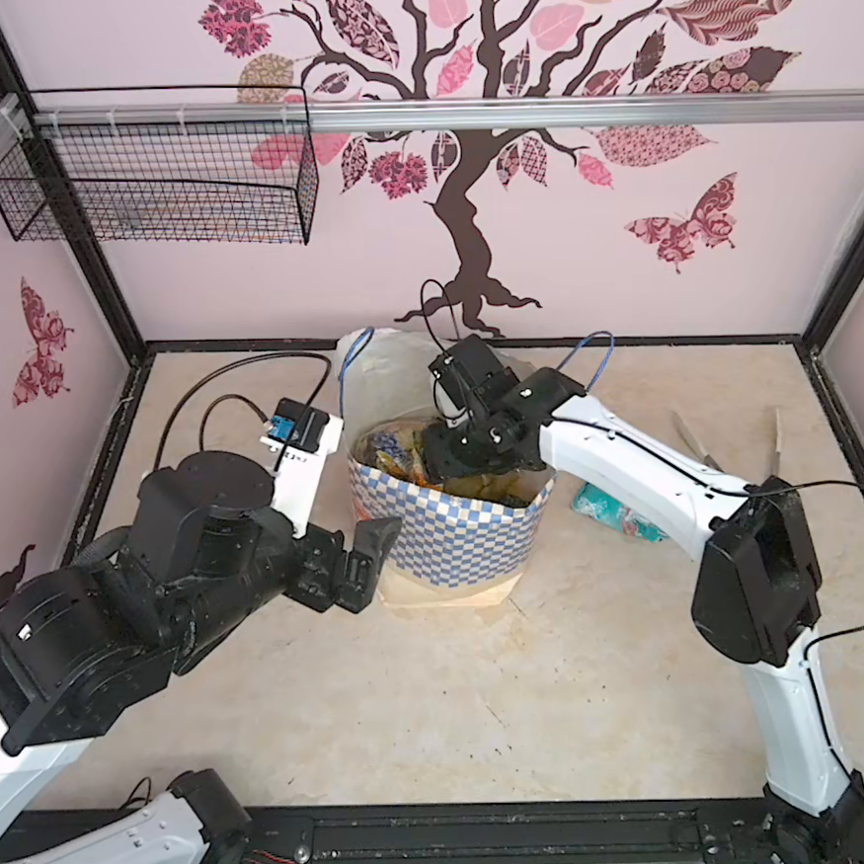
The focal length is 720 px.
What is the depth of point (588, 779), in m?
0.81
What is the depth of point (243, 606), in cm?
46.2
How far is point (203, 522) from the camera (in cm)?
39.6
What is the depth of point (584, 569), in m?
0.97
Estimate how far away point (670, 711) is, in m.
0.86
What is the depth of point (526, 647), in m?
0.91
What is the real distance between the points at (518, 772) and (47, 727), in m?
0.59
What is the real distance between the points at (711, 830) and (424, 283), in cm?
65.9
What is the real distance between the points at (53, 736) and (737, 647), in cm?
47.0
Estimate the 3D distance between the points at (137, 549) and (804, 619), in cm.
50.9
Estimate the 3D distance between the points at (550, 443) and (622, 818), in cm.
45.7
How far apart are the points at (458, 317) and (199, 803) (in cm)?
82.2
